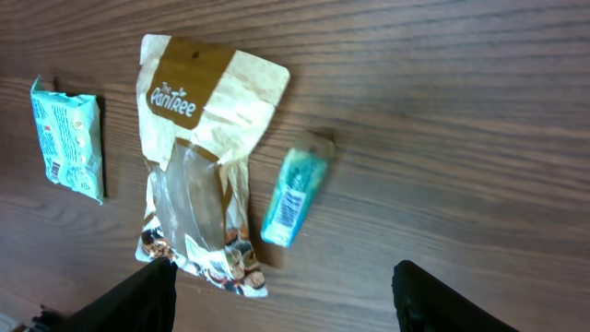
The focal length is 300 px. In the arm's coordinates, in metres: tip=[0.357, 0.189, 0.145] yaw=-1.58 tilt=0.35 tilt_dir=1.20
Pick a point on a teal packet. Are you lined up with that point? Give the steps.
Teal packet: pixel (304, 169)
Where the gripper would land: (355, 153)
Error right in the image ≈ -0.027 m
Error up in the image ≈ 0.000 m
Image right, in the arm's axes = (cos(yaw), sin(yaw)) = (cos(-1.58), sin(-1.58)) = (-0.009, -1.000)
Image up, in the arm's axes = (-sin(yaw), cos(yaw)) = (1.000, -0.009)
Move = error right · image right + error up · image up = -0.027 · (-0.009, -1.000) + 0.000 · (1.000, -0.009) = (0.000, 0.027) m
New position = tip + move = (0.357, 0.189) + (0.000, 0.027) = (0.357, 0.216) m
Distance to move = √(0.000² + 0.027²) = 0.027 m
Lined up (within 0.02 m)? 0.027 ≥ 0.02, so no
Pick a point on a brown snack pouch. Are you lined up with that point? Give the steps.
Brown snack pouch: pixel (212, 88)
Where the gripper would land: (355, 153)
Error right in the image ≈ -0.097 m
Error up in the image ≈ 0.048 m
Image right, in the arm's axes = (cos(yaw), sin(yaw)) = (cos(-1.58), sin(-1.58)) = (-0.009, -1.000)
Image up, in the arm's axes = (-sin(yaw), cos(yaw)) = (1.000, -0.009)
Move = error right · image right + error up · image up = -0.097 · (-0.009, -1.000) + 0.048 · (1.000, -0.009) = (0.049, 0.097) m
New position = tip + move = (0.357, 0.189) + (0.049, 0.097) = (0.406, 0.286) m
Distance to move = √(0.049² + 0.097²) = 0.109 m
Lined up (within 0.02 m)? 0.109 ≥ 0.02, so no
